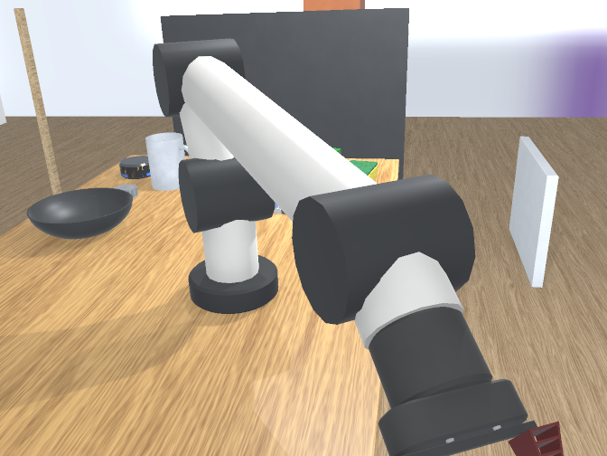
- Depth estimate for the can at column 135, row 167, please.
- 132.1 cm
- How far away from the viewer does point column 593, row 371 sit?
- 193.5 cm
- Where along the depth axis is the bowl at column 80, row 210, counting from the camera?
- 110.7 cm
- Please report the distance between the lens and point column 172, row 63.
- 72.6 cm
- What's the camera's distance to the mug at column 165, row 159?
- 122.5 cm
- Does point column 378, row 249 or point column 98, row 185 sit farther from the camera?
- point column 98, row 185
